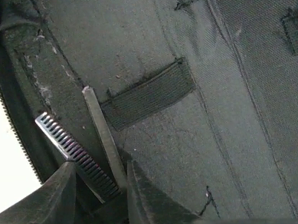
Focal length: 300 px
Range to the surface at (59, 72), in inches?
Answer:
5.5 inches
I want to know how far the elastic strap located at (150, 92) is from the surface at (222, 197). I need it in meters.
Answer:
0.069 meters
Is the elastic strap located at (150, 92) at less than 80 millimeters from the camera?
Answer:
No
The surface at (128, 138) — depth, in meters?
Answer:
0.151 meters
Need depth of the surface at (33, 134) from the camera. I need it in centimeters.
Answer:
14.0 centimeters
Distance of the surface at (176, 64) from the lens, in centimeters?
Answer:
14.3 centimeters
